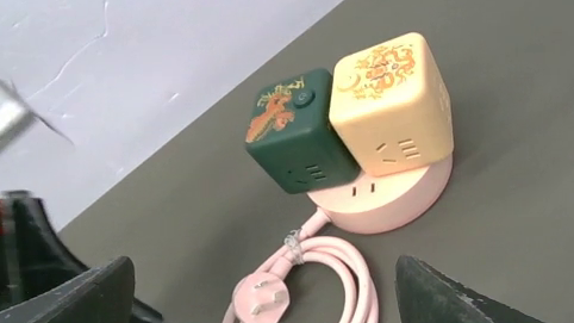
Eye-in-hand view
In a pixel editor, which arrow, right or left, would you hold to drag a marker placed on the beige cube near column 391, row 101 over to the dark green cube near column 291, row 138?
left
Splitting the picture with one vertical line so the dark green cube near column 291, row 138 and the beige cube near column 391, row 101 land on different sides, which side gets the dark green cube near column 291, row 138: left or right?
left
